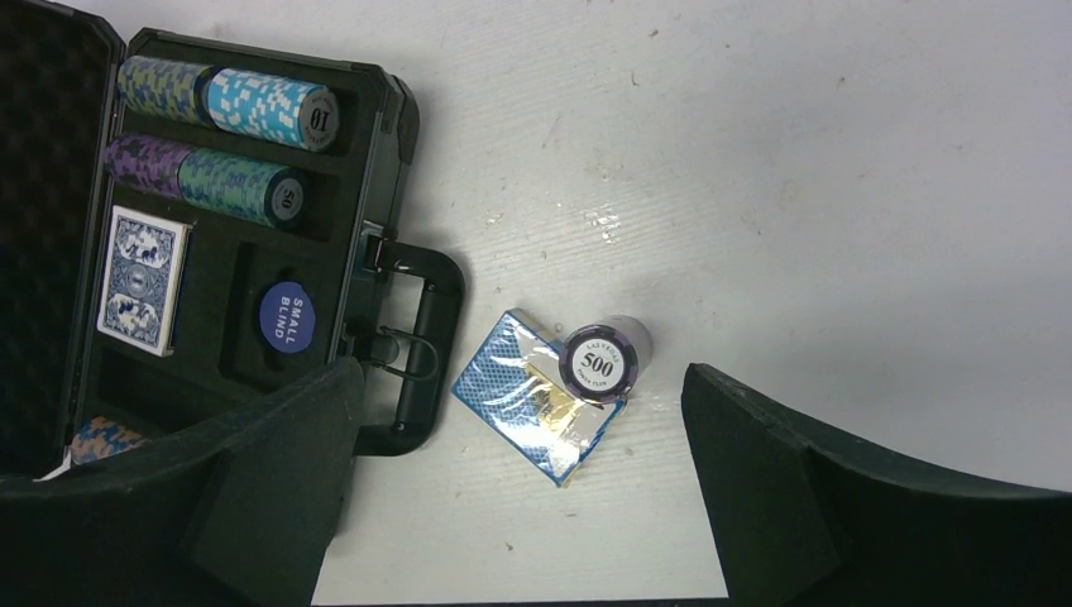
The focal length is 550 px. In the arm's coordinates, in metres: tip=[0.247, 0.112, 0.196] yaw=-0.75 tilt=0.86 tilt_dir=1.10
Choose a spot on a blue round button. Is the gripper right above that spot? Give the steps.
Blue round button: at (288, 315)
Where the gripper would land: (602, 326)
Gap right in the picture: about -0.215 m
Gap up in the picture: about -0.002 m
Picture right, in the arm's axes = (cos(yaw), sin(yaw)) = (cos(-0.75), sin(-0.75)) = (0.732, -0.682)
Picture up, in the arm's axes = (-sin(yaw), cos(yaw)) = (0.682, 0.732)
Move = gap right * picture right + gap up * picture up = -0.215 * (0.732, -0.682) + (-0.002) * (0.682, 0.732) = (-0.159, 0.145) m
Target = tip + move = (0.247, 0.112) + (-0.159, 0.145) = (0.088, 0.257) m
Length of the move = sqrt((-0.159)^2 + 0.145^2) = 0.215 m
Lined up (within 0.02 m)? 0.215 >= 0.02, so no
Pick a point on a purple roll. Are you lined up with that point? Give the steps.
Purple roll: at (143, 157)
Where the gripper would land: (602, 326)
Gap right in the picture: about -0.299 m
Gap up in the picture: about 0.100 m
Picture right, in the arm's axes = (cos(yaw), sin(yaw)) = (cos(-0.75), sin(-0.75)) = (0.732, -0.682)
Picture up, in the arm's axes = (-sin(yaw), cos(yaw)) = (0.682, 0.732)
Move = gap right * picture right + gap up * picture up = -0.299 * (0.732, -0.682) + 0.100 * (0.682, 0.732) = (-0.151, 0.277) m
Target = tip + move = (0.247, 0.112) + (-0.151, 0.277) = (0.096, 0.389) m
Length of the move = sqrt((-0.151)^2 + 0.277^2) = 0.315 m
Lined up (within 0.02 m)? 0.315 >= 0.02, so no
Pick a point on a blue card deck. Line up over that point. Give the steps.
Blue card deck: at (147, 239)
Where the gripper would land: (602, 326)
Gap right in the picture: about -0.310 m
Gap up in the picture: about 0.048 m
Picture right, in the arm's axes = (cos(yaw), sin(yaw)) = (cos(-0.75), sin(-0.75)) = (0.732, -0.682)
Picture up, in the arm's axes = (-sin(yaw), cos(yaw)) = (0.682, 0.732)
Move = gap right * picture right + gap up * picture up = -0.310 * (0.732, -0.682) + 0.048 * (0.682, 0.732) = (-0.194, 0.247) m
Target = tip + move = (0.247, 0.112) + (-0.194, 0.247) = (0.053, 0.359) m
Length of the move = sqrt((-0.194)^2 + 0.247^2) = 0.314 m
Lined up already (within 0.02 m)? 0.314 >= 0.02, so no
